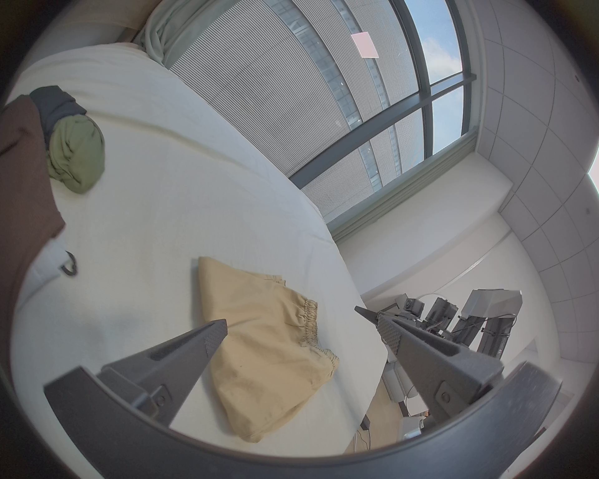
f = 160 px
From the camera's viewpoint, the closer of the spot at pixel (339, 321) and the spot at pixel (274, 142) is the spot at pixel (339, 321).
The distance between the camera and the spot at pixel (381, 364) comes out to 66 centimetres.
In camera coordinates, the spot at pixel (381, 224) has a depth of 198 centimetres.
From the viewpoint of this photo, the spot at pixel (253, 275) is 31 centimetres away.
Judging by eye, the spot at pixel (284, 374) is 18 centimetres from the camera.
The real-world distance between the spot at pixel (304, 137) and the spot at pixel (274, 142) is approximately 25 centimetres.
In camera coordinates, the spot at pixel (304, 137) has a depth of 119 centimetres.
